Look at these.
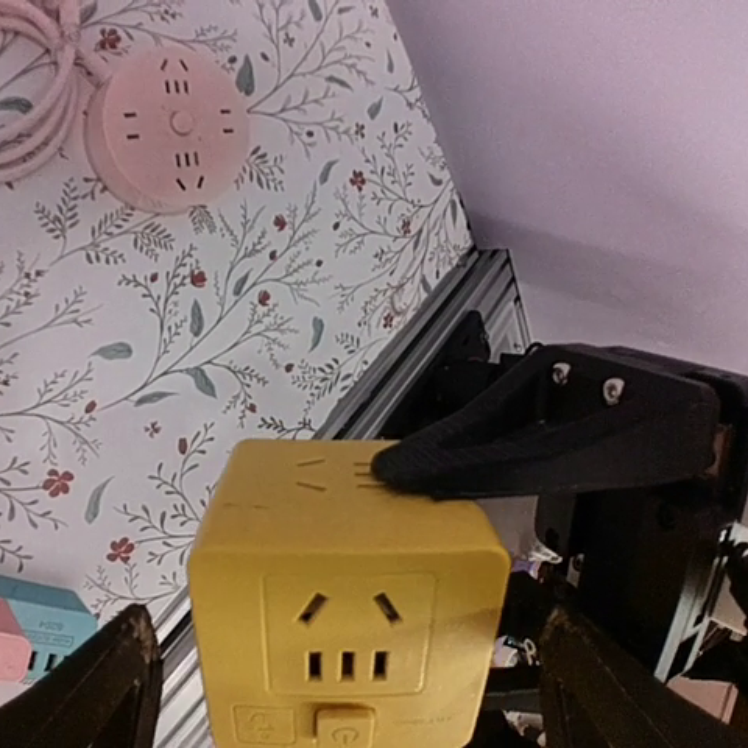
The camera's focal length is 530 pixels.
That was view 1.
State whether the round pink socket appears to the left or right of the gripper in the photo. Left.
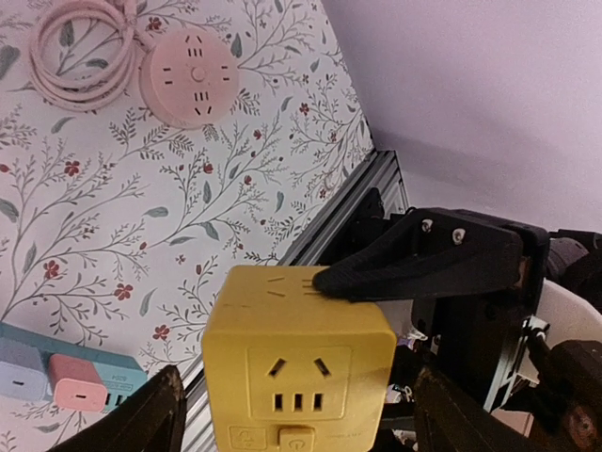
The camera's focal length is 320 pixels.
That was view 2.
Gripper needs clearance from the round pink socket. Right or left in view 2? Right.
